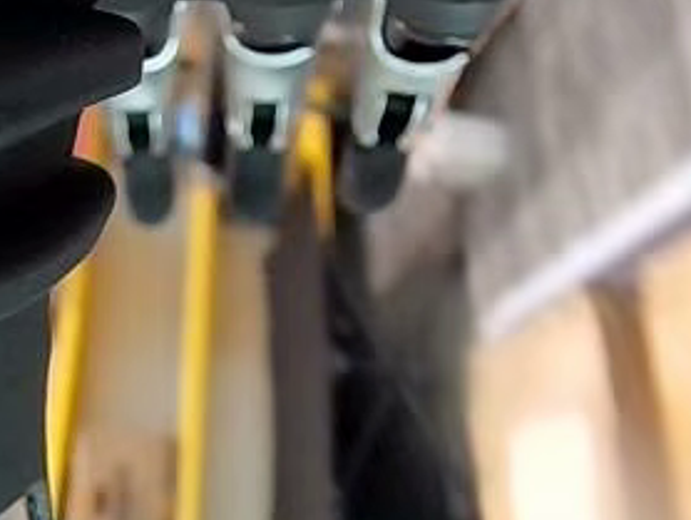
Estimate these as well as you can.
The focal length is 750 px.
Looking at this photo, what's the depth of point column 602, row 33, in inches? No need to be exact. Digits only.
51
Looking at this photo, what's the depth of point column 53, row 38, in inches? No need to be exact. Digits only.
2
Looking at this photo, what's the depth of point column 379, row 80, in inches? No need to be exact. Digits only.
6
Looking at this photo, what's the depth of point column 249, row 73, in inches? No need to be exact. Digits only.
6
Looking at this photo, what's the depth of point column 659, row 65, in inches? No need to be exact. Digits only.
45
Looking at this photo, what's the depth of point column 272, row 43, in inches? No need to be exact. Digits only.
5
